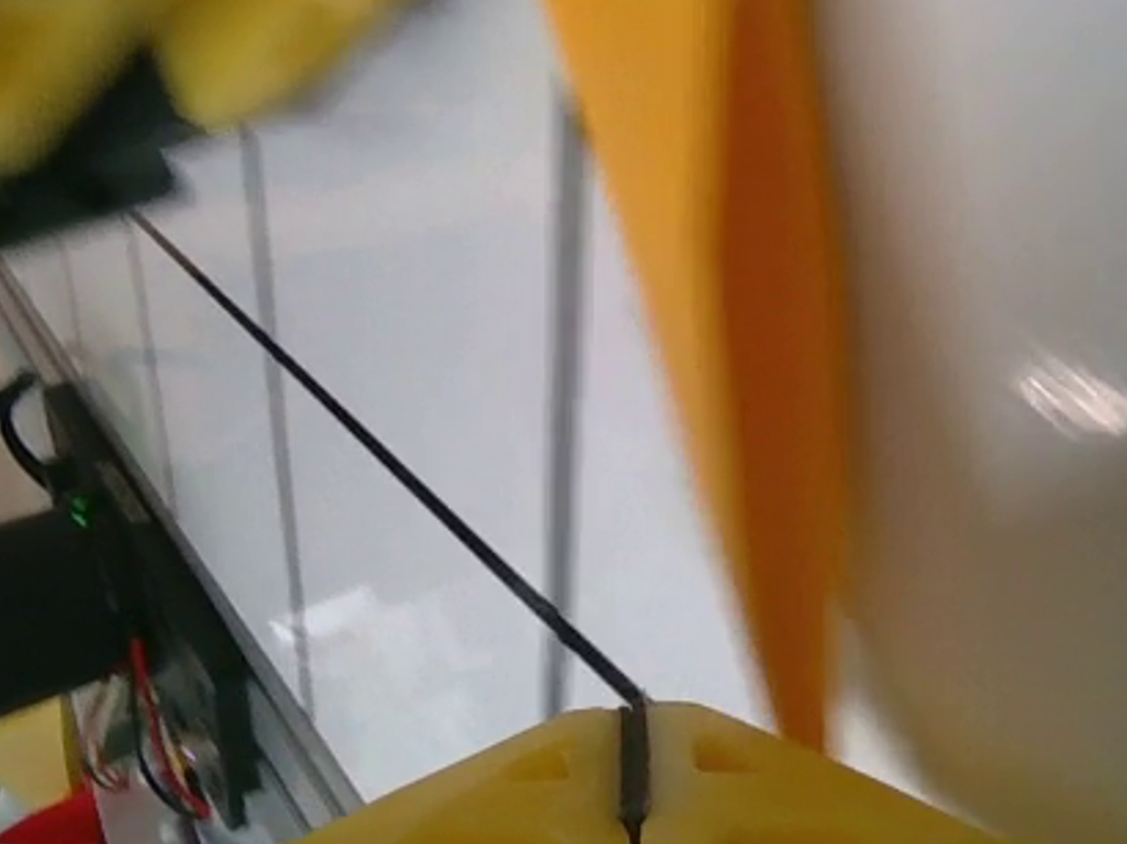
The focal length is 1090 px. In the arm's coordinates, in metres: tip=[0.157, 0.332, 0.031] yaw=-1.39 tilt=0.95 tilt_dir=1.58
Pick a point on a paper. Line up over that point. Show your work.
Paper: at (696, 191)
Spot straight below the gripper: (814, 677)
Offset right in the picture ~ -0.006 m
Offset up in the picture ~ 0.048 m
Picture right, in the arm's axes = (cos(yaw), sin(yaw)) = (cos(-1.39), sin(-1.39)) = (0.180, -0.984)
Picture up, in the arm's axes = (-sin(yaw), cos(yaw)) = (0.984, 0.180)
Move = offset right * picture right + offset up * picture up = -0.006 * (0.180, -0.984) + 0.048 * (0.984, 0.180) = (0.046, 0.015) m
New position = tip + move = (0.157, 0.332) + (0.046, 0.015) = (0.203, 0.347) m
Distance to move = sqrt(0.046**2 + 0.015**2) = 0.048 m
Lined up before moving (within 0.02 m)? 0.048 >= 0.02, so no
